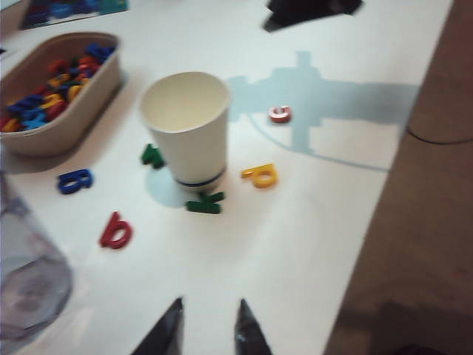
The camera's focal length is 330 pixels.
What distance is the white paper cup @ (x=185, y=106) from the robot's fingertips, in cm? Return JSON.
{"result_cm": 23.0}
